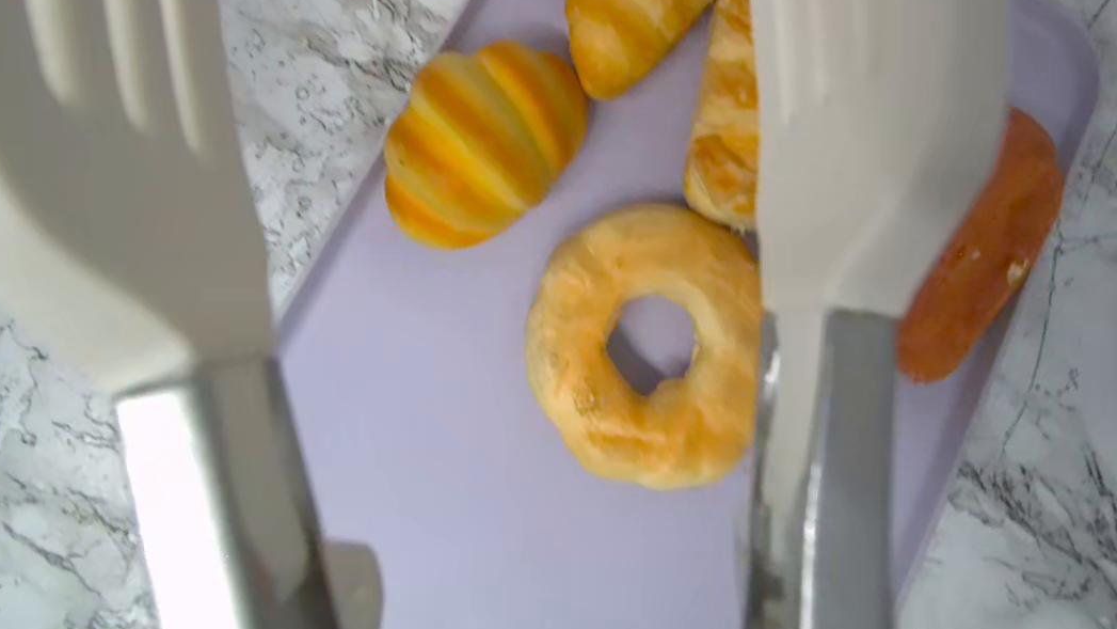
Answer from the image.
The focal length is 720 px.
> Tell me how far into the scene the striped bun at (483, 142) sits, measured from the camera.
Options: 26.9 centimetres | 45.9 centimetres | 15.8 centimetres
26.9 centimetres
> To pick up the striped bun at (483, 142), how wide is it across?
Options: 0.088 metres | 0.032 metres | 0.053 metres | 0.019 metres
0.088 metres
